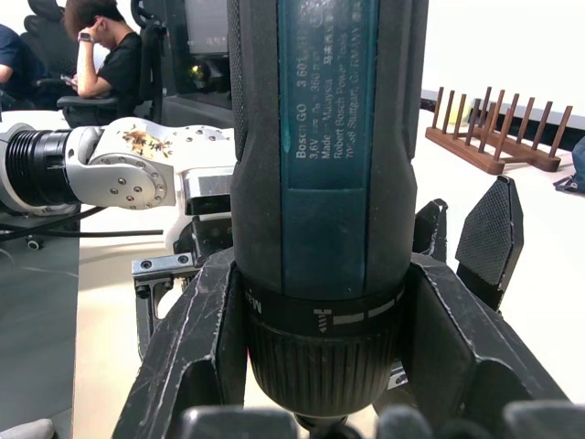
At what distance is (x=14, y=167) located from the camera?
247 mm

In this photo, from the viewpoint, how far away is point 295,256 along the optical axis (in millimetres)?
65

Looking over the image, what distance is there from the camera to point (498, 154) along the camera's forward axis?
546 mm

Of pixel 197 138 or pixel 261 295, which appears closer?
pixel 261 295

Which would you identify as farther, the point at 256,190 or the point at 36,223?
the point at 36,223

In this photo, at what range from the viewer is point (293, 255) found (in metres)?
0.065

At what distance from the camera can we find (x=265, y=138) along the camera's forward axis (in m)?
0.062

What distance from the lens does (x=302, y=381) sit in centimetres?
7.5

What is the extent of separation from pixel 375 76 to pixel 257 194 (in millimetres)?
29

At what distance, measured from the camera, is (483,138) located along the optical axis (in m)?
0.579

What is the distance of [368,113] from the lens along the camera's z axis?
0.198ft

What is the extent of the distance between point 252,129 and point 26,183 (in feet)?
0.861

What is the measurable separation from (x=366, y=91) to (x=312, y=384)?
0.194ft

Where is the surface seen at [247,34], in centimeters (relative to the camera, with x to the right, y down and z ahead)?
(-0.8, -3.2, 6.1)

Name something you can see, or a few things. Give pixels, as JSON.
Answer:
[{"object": "person", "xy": [108, 59]}]

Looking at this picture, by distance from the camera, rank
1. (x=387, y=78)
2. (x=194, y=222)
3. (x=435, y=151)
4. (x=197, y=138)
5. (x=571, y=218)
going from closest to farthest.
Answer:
(x=387, y=78)
(x=194, y=222)
(x=197, y=138)
(x=571, y=218)
(x=435, y=151)

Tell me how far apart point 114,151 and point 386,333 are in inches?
8.89

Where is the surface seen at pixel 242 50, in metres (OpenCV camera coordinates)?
(-0.009, -0.030, 0.063)
